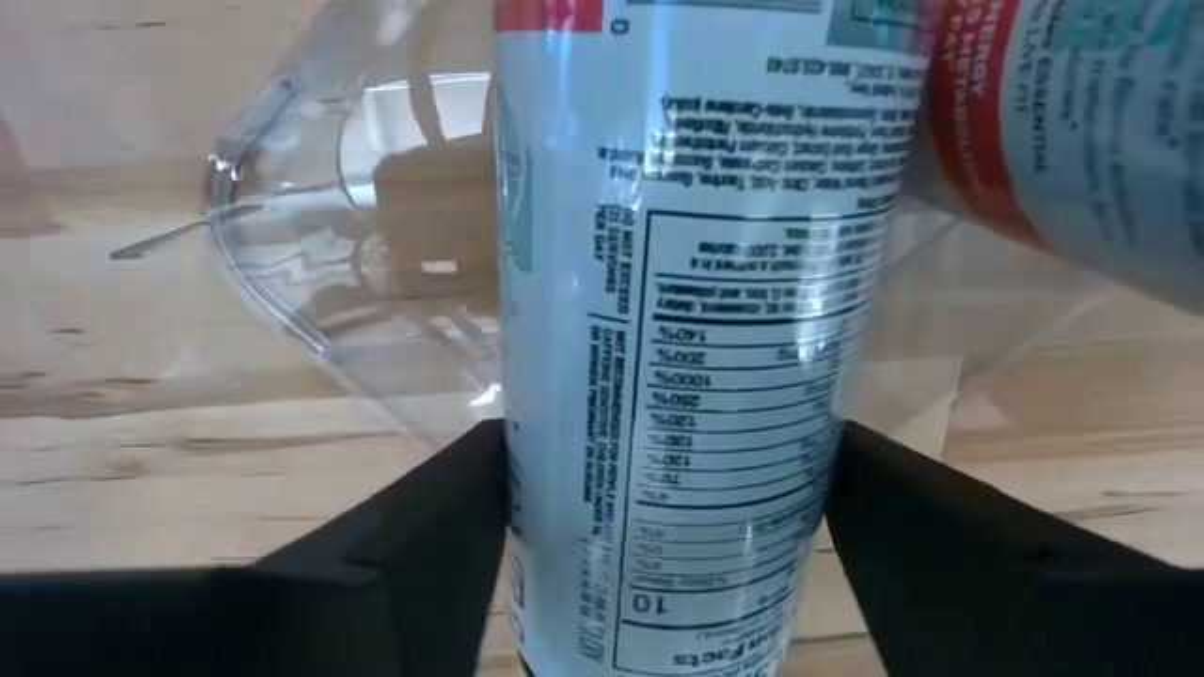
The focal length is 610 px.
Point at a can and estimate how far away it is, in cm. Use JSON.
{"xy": [708, 115], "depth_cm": 6.5}
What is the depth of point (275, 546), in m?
0.146
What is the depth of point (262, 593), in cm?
4.1
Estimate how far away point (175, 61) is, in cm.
10.4
